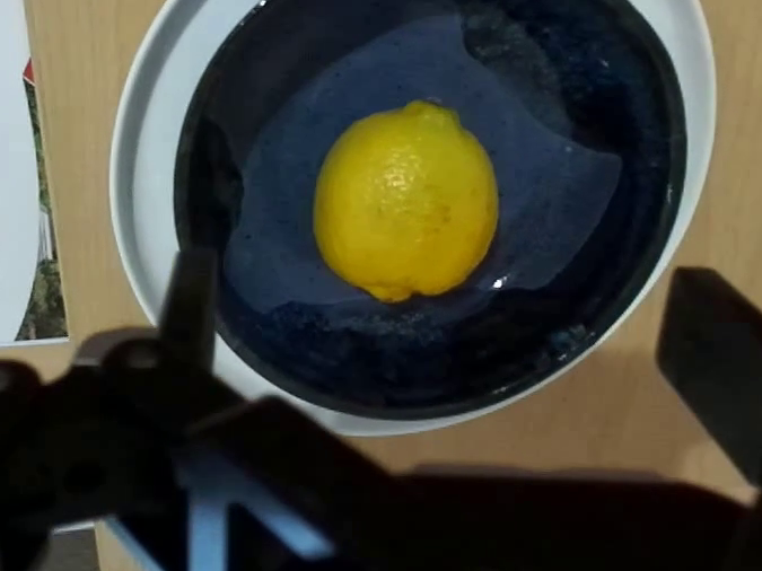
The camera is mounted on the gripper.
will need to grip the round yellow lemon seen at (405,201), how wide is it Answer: Probably around 0.068 m.
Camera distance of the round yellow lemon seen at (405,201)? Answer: The camera is 0.294 m from the round yellow lemon seen at (405,201).
